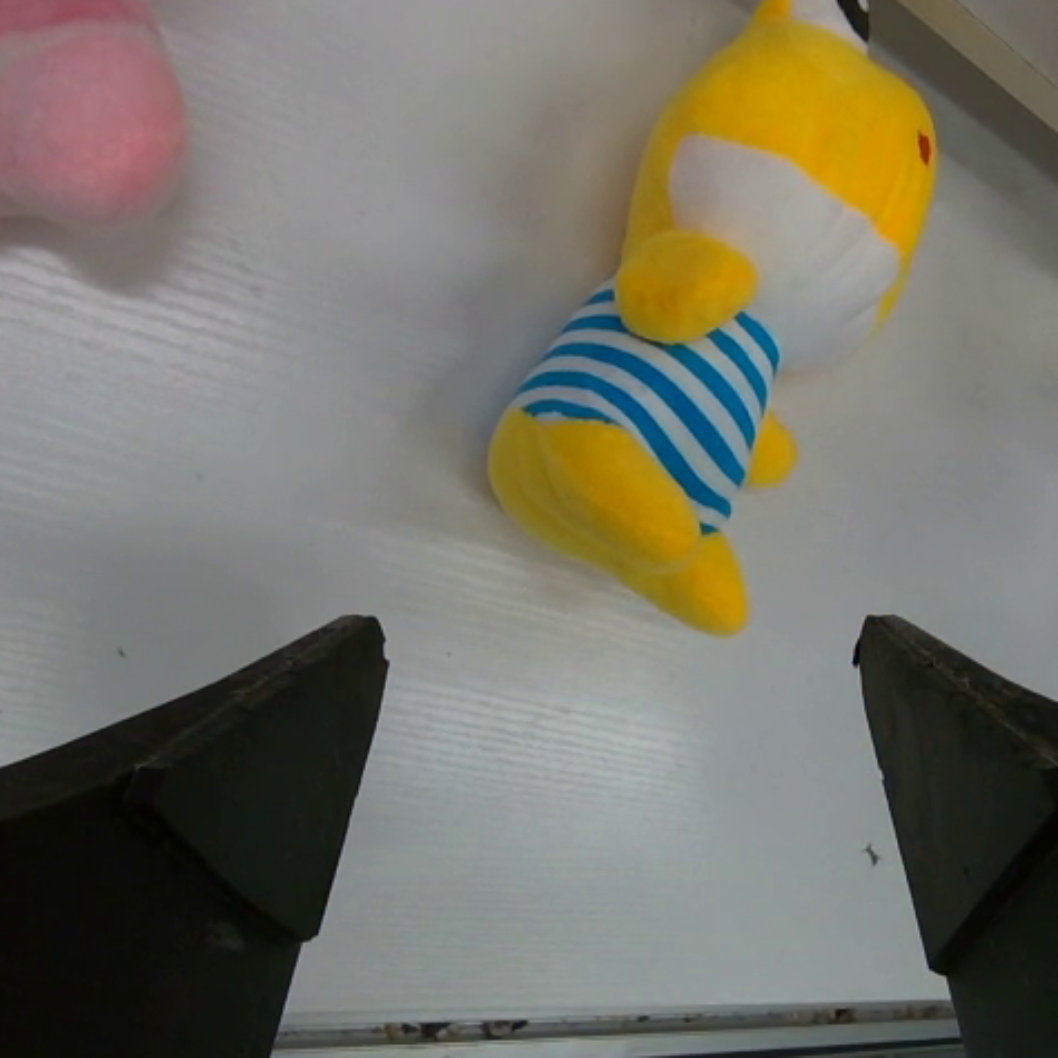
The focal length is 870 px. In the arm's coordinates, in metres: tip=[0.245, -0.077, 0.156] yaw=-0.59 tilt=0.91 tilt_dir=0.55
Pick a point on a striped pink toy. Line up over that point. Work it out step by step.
Striped pink toy: at (61, 123)
Spot straight below the gripper: (416, 551)
Offset right in the picture ≈ -0.083 m
Offset up in the picture ≈ 0.095 m
Picture right, in the arm's axes = (cos(yaw), sin(yaw)) = (cos(-0.59), sin(-0.59)) = (0.831, -0.556)
Picture up, in the arm's axes = (-sin(yaw), cos(yaw)) = (0.556, 0.831)
Move = offset right · picture right + offset up · picture up = -0.083 · (0.831, -0.556) + 0.095 · (0.556, 0.831) = (-0.016, 0.125) m
Target = tip + move = (0.245, -0.077) + (-0.016, 0.125) = (0.229, 0.048) m
Length of the move = √((-0.016)² + 0.125²) = 0.126 m
Lined up before moving (within 0.02 m)? 0.126 ≥ 0.02, so no
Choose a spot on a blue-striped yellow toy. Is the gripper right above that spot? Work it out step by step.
Blue-striped yellow toy: at (785, 188)
Spot straight below the gripper: (416, 551)
Offset right in the picture ≈ 0.081 m
Offset up in the picture ≈ 0.101 m
Picture right, in the arm's axes = (cos(yaw), sin(yaw)) = (cos(-0.59), sin(-0.59)) = (0.831, -0.556)
Picture up, in the arm's axes = (-sin(yaw), cos(yaw)) = (0.556, 0.831)
Move = offset right · picture right + offset up · picture up = 0.081 · (0.831, -0.556) + 0.101 · (0.556, 0.831) = (0.123, 0.039) m
Target = tip + move = (0.245, -0.077) + (0.123, 0.039) = (0.368, -0.038) m
Length of the move = √(0.123² + 0.039²) = 0.129 m
Lined up (within 0.02 m)? 0.129 ≥ 0.02, so no
